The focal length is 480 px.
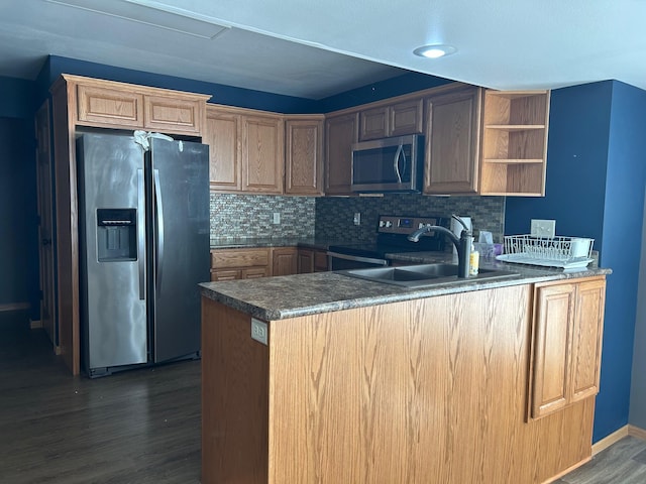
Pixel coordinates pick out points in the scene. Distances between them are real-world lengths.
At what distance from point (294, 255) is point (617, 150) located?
2.78m

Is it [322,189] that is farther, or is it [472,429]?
[322,189]

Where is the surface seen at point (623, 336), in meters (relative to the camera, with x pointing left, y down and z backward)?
(-1.81, 0.57, -2.92)

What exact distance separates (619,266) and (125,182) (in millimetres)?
3271

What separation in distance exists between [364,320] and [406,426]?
49 centimetres

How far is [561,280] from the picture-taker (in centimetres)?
238

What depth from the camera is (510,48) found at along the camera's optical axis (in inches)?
84.4

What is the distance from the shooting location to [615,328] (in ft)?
9.33

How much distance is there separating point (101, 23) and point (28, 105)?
2.19m

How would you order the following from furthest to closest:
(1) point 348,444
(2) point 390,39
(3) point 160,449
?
(3) point 160,449, (2) point 390,39, (1) point 348,444

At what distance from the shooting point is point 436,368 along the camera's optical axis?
77.2 inches

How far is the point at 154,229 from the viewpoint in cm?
359

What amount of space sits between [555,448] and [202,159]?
3073mm

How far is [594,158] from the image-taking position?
272 centimetres

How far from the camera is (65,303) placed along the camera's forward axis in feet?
12.6

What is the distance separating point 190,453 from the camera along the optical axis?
253 centimetres

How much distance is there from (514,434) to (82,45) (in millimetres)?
3841

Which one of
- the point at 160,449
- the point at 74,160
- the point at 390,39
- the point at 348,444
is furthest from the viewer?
the point at 74,160

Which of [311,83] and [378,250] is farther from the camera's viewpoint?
[311,83]

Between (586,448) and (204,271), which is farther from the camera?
(204,271)

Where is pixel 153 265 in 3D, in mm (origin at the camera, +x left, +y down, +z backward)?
(1270, 178, -3627)

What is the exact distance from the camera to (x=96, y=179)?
341 cm

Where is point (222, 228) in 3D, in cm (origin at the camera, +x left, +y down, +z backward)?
(101, -14, -485)
